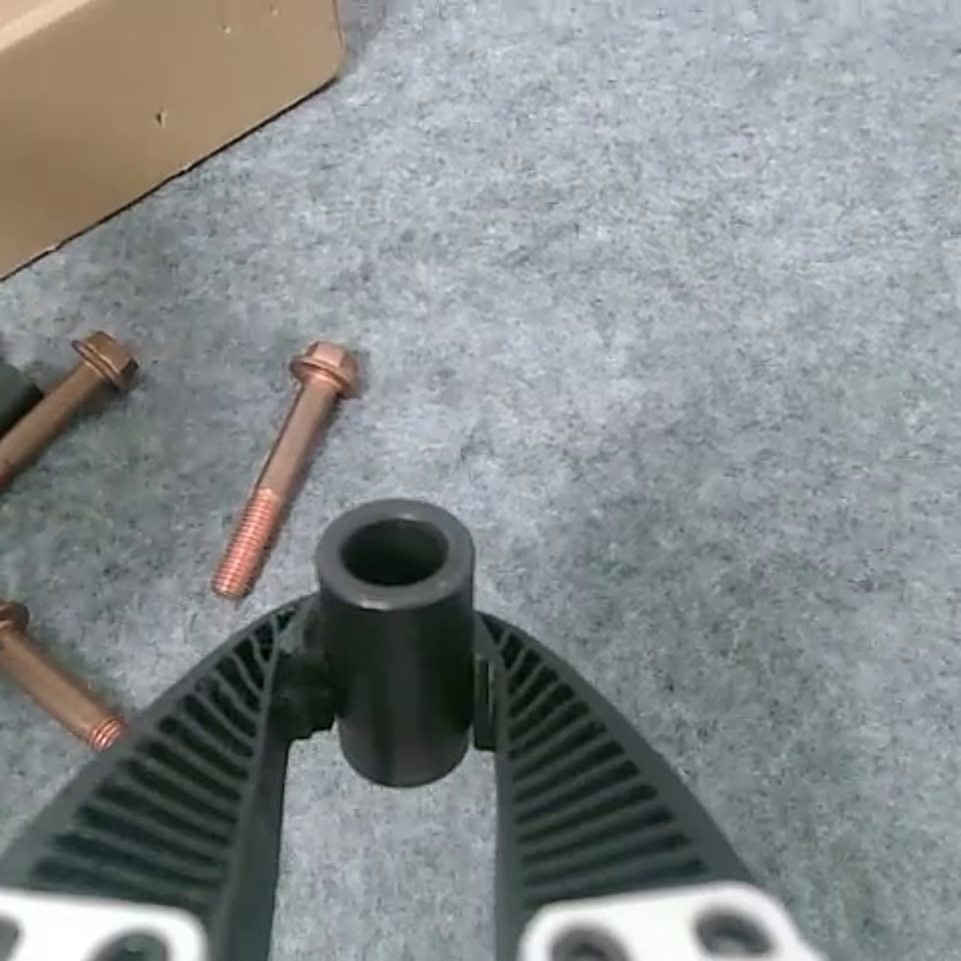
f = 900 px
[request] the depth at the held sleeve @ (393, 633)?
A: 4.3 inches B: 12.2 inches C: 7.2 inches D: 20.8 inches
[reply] A
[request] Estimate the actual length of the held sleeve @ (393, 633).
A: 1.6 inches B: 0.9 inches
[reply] A
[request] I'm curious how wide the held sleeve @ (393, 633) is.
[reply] 0.8 inches
